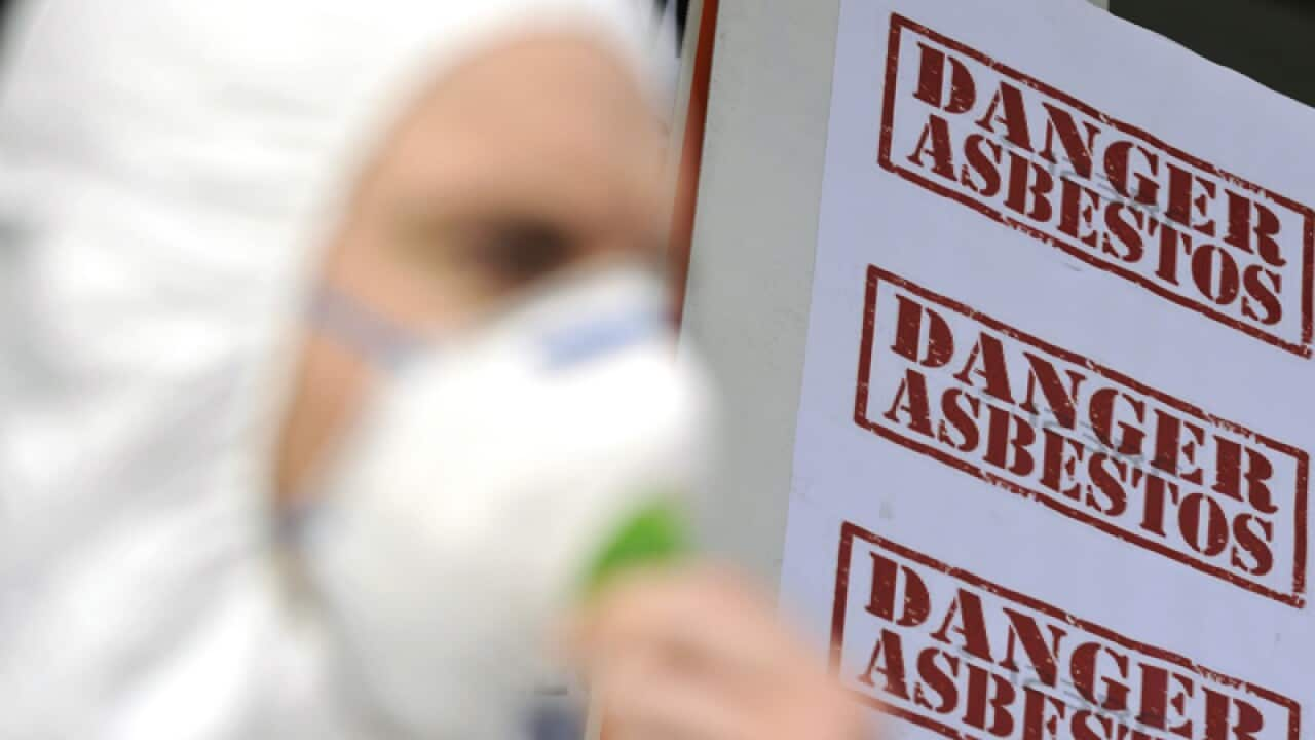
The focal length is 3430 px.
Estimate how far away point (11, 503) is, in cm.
92.5
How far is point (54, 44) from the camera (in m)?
0.978
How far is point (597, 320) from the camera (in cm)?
93.3
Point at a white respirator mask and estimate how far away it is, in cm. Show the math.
Location: (497, 491)
Edges: (360, 693), (647, 274)
Span in pixels = sqrt((647 - 360)^2 + (693 - 274)^2) = 508 px
True span ≈ 13.5 cm
Distance from the camera = focal length * true span / span in pixels = 3430 * 13.5 / 508 = 91.2 cm
